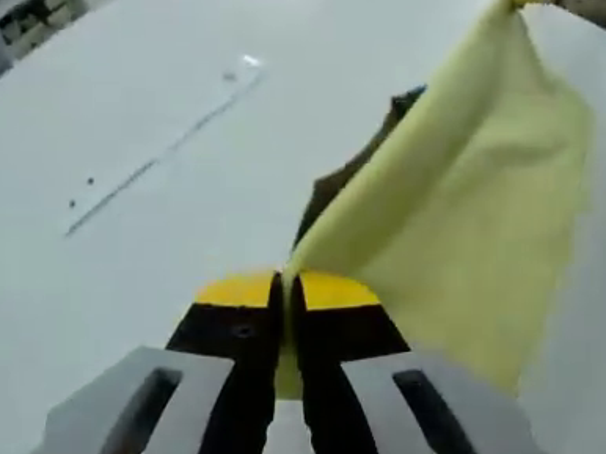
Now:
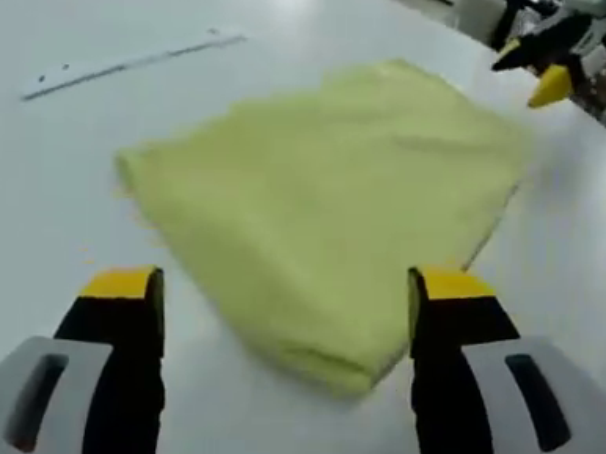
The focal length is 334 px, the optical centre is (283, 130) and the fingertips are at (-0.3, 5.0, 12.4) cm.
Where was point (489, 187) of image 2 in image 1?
[572, 190]
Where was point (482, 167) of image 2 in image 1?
[563, 167]
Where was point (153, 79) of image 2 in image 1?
[192, 167]
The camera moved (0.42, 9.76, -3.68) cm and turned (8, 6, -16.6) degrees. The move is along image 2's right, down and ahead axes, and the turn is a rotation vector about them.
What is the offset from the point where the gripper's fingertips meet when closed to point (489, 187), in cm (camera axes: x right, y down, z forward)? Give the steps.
Same point in image 1: (572, 190)
Lens distortion: too large to triangulate
Depth by eye ≈ 25.1 cm
Right of the camera ≈ 18.0 cm
Down from the camera ≈ 5.0 cm
From the fingertips = (right, down, depth) - fingertips = (18.0, 5.0, 25.1) - (-0.3, 5.0, 12.4) = (18.3, 0.0, 12.7) cm
Would closing now pinch that exact spot? no
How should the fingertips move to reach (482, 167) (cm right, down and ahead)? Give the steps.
Same point in image 1: (563, 167)
Lens distortion: too large to triangulate
Depth by eye ≈ 27.1 cm
Right of the camera ≈ 18.6 cm
Down from the camera ≈ 3.4 cm
From the fingertips = (right, down, depth) - fingertips = (18.6, 3.4, 27.1) - (-0.3, 5.0, 12.4) = (18.9, -1.6, 14.7) cm
Would closing now pinch that exact spot? no
